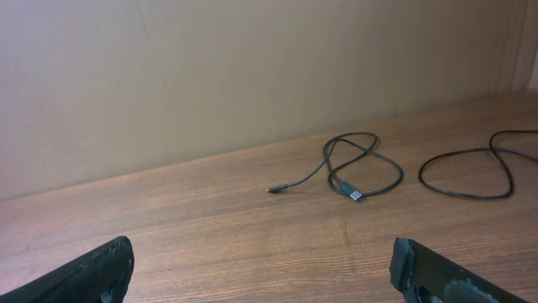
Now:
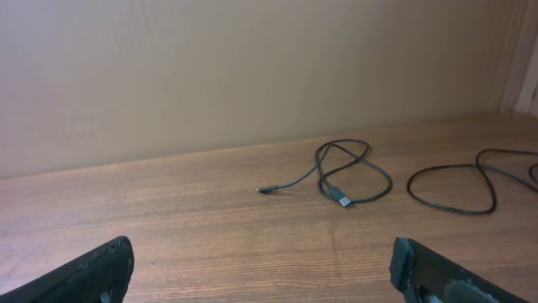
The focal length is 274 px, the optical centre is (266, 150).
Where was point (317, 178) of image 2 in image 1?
[326, 173]
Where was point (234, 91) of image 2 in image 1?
[237, 93]
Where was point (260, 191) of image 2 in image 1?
[270, 191]
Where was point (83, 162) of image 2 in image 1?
[96, 175]
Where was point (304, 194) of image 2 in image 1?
[314, 191]
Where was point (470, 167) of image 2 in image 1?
[484, 151]
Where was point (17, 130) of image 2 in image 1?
[32, 148]
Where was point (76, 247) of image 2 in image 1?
hidden
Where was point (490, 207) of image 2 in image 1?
[507, 191]
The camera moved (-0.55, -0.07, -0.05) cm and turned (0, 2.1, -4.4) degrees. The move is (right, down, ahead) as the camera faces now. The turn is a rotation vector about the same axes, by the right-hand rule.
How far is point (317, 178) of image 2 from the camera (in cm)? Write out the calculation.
Match in image 1: (326, 173)
Lens distortion: small
With the camera's turn undone = (326, 173) rotated by (0, -2.1, 4.4) degrees = (314, 177)
Shift in x = 314 − 317 = -3 px, too small to triangulate
Estimated depth ≈ 47.4 cm
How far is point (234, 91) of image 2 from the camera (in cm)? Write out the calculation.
Match in image 1: (237, 93)
Lens distortion: small
With the camera's turn undone = (237, 93) rotated by (0, -2.1, 4.4) degrees = (231, 90)
Shift in x = 231 − 234 = -3 px, too small to triangulate
Estimated depth ≈ 59.6 cm
